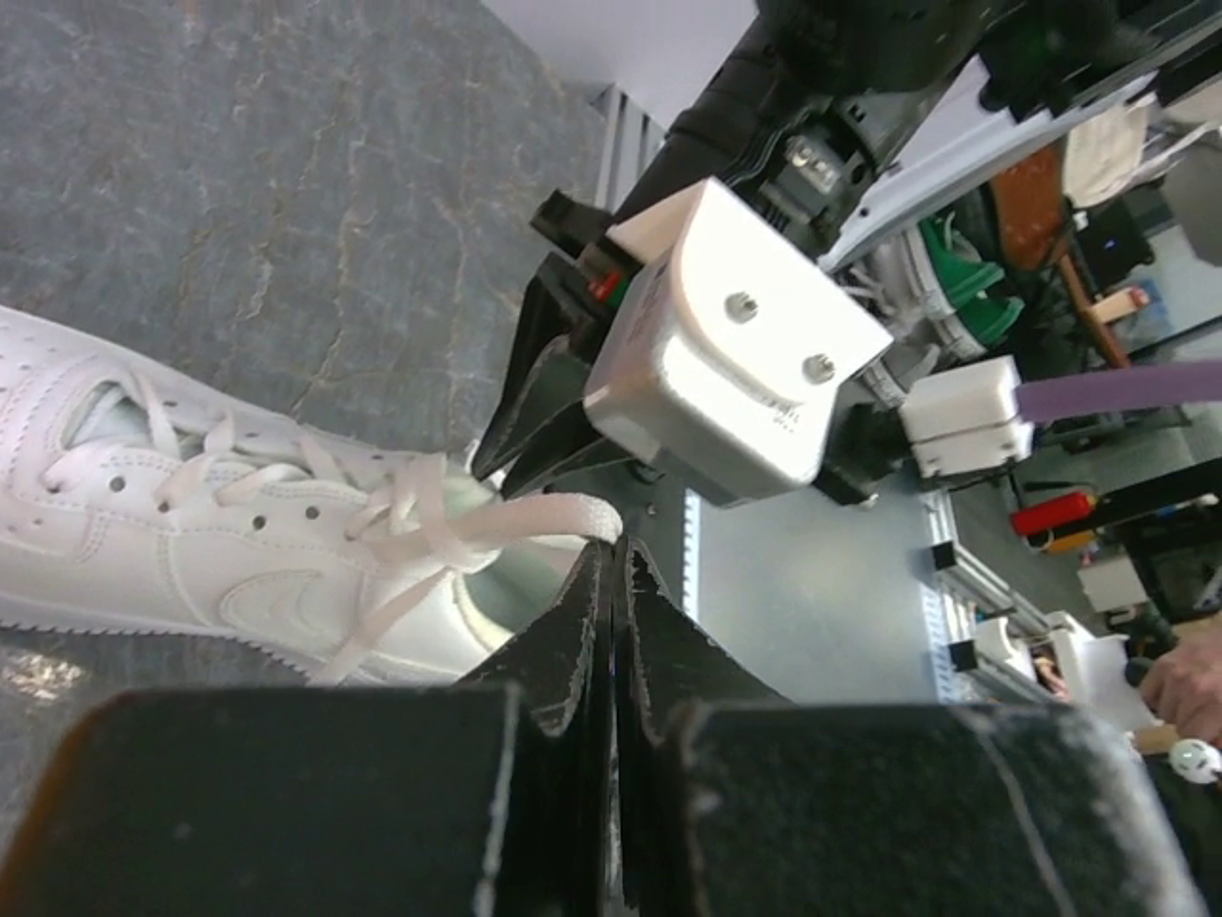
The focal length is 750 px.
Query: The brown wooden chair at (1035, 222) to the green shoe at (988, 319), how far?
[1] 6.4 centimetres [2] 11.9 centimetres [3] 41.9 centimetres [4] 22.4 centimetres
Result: 2
